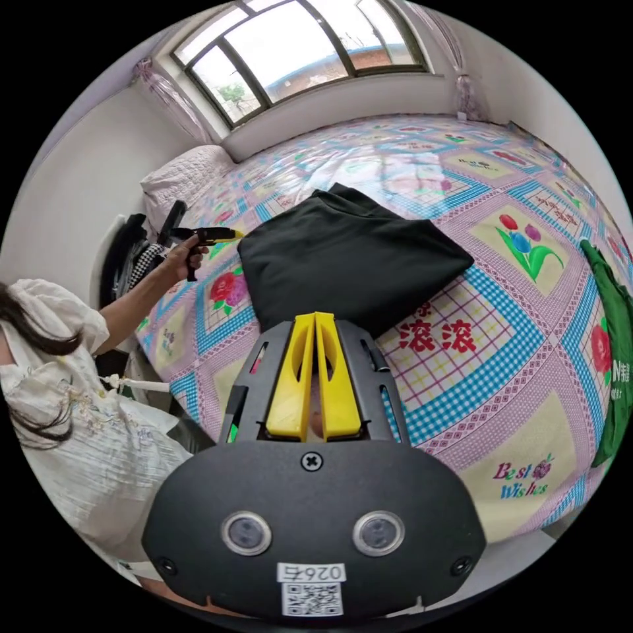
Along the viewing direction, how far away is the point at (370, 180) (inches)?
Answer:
Close to 16.6 in.
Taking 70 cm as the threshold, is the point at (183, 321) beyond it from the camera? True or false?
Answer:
false
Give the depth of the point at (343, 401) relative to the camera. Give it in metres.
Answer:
0.068 m or so.
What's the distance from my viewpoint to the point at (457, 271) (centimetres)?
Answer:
20.5 cm.
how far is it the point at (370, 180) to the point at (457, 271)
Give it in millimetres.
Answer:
They're about 395 mm apart.
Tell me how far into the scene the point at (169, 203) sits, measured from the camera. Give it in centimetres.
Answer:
Its depth is about 122.3 cm.
